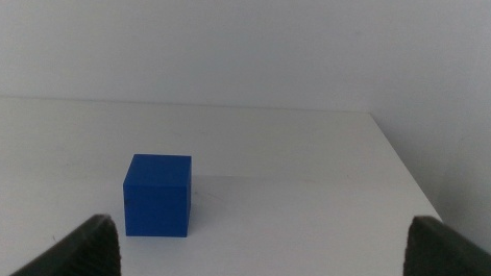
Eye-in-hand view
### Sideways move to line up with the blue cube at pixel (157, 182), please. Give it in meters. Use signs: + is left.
0.071

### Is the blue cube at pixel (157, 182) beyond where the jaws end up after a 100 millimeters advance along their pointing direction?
yes

